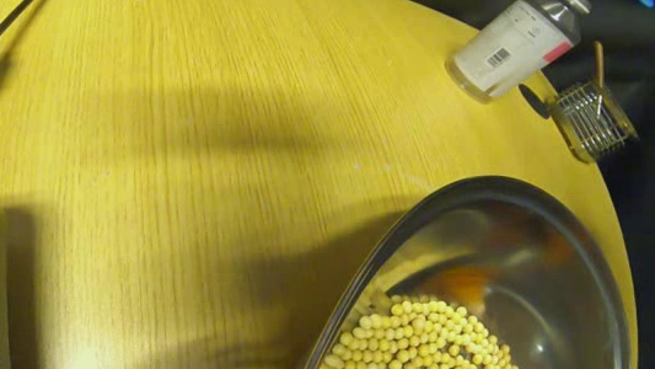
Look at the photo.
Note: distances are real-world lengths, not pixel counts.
Judging from the image, how far is the spot at x=223, y=41 from the spot at x=293, y=324? Answer: Looks like 7.6 in.
Report the point-to-point distance between the spot at x=288, y=257 and the spot at x=478, y=209. Answer: roughly 3.6 in
How far off is the spot at x=478, y=209 from whoever took this picture? Answer: The camera is 6.5 in from the spot at x=478, y=209.
How far away from the viewer does the spot at x=223, y=41 sit? Answer: 9.1 in, roughly.
Is it the spot at x=165, y=231 or the spot at x=103, y=316 that's farther from the camera? Answer: the spot at x=165, y=231
For this photo, is the spot at x=293, y=324 or the spot at x=248, y=86 closer to the camera? Answer: The spot at x=293, y=324, I think.
Along the viewing direction, how far away is the spot at x=288, y=257? Answer: Depth: 7.0 in.
Any idea how far the spot at x=103, y=316 is from the spot at x=248, y=86? Answer: About 6.3 in, straight-line.
